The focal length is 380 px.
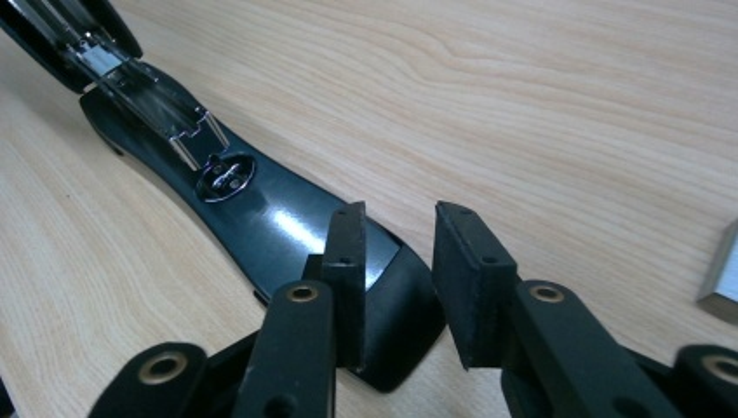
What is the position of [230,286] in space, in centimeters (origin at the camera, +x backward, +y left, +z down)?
(-15.3, 5.6, 3.2)

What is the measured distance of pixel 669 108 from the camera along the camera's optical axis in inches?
6.61

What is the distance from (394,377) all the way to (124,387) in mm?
84

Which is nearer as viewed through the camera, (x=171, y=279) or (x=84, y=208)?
(x=171, y=279)

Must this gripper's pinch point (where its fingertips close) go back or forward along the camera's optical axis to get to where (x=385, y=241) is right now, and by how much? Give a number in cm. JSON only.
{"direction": "forward", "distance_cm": 2.4}

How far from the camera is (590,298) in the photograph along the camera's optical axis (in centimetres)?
12.8

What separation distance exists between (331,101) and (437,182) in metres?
0.08

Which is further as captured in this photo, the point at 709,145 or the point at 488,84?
the point at 488,84

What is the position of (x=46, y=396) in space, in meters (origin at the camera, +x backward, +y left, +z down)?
(-0.139, 0.119, 0.069)

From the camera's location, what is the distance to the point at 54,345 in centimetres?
15.0

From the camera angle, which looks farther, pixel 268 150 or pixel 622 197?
pixel 268 150

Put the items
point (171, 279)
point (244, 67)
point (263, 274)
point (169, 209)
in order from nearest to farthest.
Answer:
point (263, 274) → point (171, 279) → point (169, 209) → point (244, 67)

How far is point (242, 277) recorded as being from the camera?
15.4cm

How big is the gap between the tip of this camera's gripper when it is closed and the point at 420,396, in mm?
54

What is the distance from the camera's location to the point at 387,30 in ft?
0.78

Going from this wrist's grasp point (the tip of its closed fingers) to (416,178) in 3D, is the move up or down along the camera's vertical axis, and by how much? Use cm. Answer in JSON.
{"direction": "up", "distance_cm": 2.0}

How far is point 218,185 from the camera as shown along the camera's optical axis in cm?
16.4

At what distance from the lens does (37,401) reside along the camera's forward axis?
0.14m

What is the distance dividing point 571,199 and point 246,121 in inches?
6.60

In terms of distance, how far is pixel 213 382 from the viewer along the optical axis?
0.195 ft

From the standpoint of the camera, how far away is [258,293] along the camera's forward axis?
13.7 centimetres

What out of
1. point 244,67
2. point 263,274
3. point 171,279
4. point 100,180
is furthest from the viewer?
point 244,67

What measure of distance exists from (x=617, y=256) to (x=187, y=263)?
0.17 metres

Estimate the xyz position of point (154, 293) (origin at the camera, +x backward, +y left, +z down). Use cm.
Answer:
(-15.7, 8.9, 3.5)

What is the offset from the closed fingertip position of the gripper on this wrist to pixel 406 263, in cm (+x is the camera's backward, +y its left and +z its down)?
(-1.8, -0.4, 1.2)

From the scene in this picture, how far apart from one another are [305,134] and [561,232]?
0.13m

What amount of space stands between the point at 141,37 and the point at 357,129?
8.47 inches
